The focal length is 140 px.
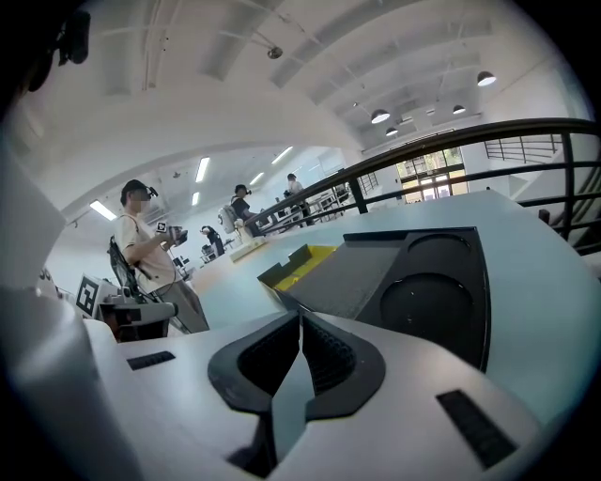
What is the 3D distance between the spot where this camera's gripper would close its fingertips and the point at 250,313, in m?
0.327

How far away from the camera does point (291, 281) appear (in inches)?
15.53

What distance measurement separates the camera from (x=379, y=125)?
447.7cm

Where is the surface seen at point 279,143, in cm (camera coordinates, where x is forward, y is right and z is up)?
(247.2, -43.3, 196.3)

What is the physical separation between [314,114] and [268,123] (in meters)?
2.158

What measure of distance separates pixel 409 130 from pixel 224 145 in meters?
7.087

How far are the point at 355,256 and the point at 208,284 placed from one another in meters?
0.919

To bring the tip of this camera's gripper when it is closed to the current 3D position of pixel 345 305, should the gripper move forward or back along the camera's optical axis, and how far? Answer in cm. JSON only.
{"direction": "forward", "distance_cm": 6.1}

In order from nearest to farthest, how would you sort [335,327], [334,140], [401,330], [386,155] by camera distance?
[335,327], [401,330], [386,155], [334,140]

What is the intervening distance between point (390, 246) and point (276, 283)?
0.315m

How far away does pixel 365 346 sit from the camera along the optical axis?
0.057 metres

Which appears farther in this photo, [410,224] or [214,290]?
[214,290]

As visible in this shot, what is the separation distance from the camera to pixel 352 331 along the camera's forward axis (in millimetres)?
72

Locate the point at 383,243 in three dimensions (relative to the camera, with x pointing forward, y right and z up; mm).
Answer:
(259, 164, -4)

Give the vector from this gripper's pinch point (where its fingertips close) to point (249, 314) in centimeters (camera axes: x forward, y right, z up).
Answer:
(25.5, -13.9, -15.2)

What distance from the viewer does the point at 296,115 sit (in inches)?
112.12

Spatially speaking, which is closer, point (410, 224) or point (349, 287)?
point (349, 287)

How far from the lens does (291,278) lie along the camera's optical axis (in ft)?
1.341

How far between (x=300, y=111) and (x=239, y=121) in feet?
6.813

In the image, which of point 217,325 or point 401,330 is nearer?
point 401,330

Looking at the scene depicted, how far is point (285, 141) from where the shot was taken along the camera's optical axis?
8.481 feet

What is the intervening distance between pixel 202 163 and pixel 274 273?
13.104 feet

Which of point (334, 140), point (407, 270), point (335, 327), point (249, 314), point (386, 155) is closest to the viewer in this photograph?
point (335, 327)

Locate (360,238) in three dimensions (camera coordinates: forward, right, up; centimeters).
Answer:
(30.7, 13.4, 0.8)

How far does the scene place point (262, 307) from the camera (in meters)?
0.369

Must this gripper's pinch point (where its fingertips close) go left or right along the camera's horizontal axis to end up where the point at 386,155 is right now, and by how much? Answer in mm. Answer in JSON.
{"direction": "right", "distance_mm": 479}

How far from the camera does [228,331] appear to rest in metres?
0.069
